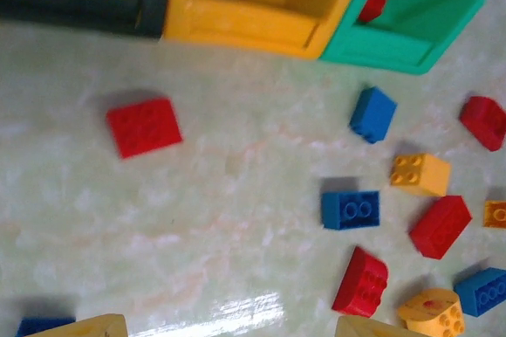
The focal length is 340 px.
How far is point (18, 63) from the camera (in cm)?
20.9
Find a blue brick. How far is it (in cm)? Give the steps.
Position in the image: (371, 120)
Edges: (363, 138), (382, 91)
Span in the image = √((382 - 363)² + (138 - 91)²) = 51 px
Actual span ≈ 4.4 cm
Depth = focal length · actual span / span in the image = 340 · 4.4 / 51 = 29.3 cm
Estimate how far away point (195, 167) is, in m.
0.26
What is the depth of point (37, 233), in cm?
21.6
